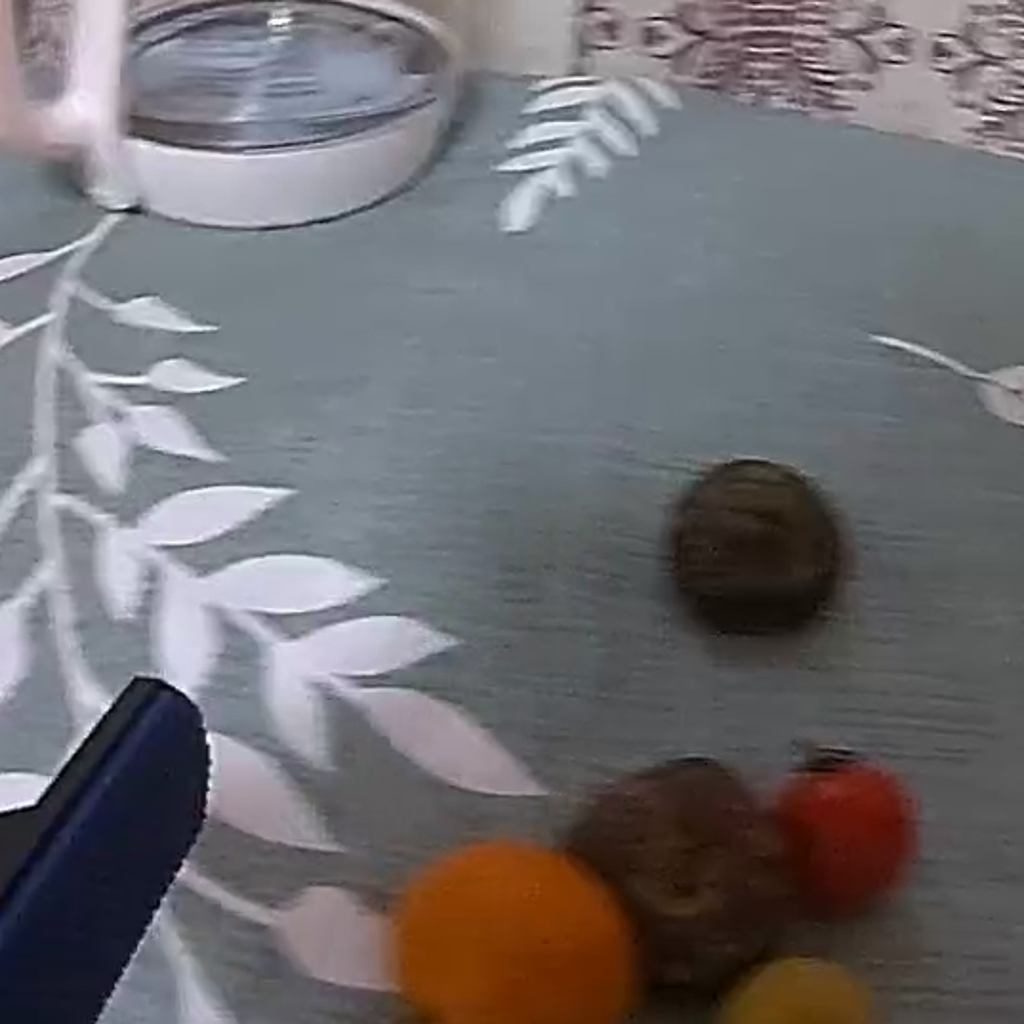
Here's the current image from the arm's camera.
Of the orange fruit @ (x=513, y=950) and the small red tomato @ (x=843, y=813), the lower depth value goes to the orange fruit.
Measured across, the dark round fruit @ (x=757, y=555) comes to 4 cm.
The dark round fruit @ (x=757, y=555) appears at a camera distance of 26 cm.
